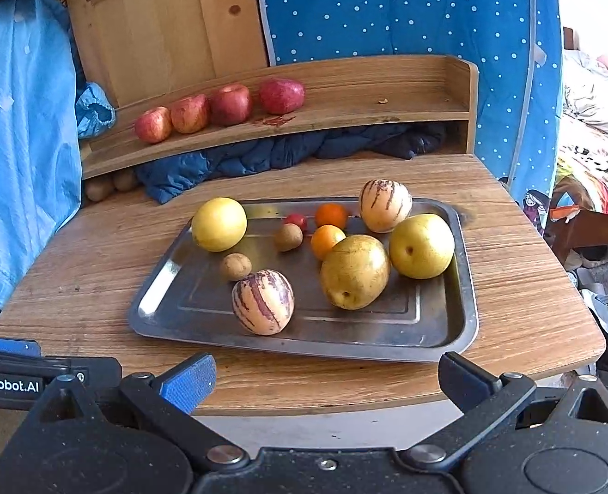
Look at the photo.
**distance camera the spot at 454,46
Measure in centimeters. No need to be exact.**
45 centimeters.

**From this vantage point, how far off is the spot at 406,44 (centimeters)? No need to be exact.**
That's 48 centimeters.

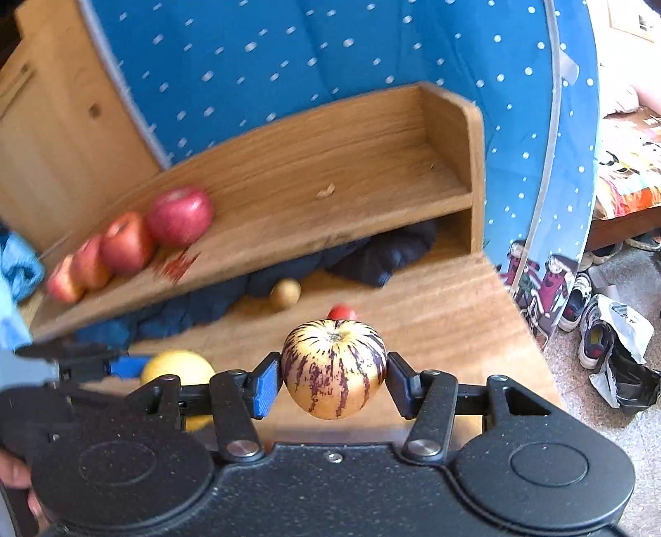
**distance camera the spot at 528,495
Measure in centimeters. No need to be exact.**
4 centimeters.

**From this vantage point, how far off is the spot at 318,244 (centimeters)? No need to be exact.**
That's 25 centimeters.

